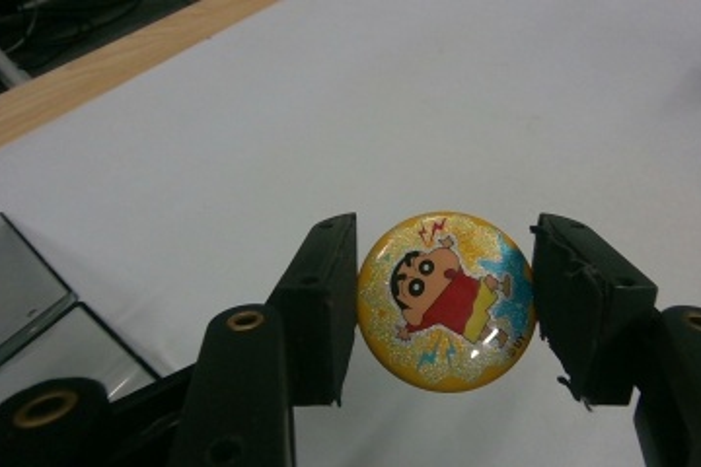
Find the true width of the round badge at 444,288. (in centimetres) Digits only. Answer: 3.7
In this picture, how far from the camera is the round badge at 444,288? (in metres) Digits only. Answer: 0.089
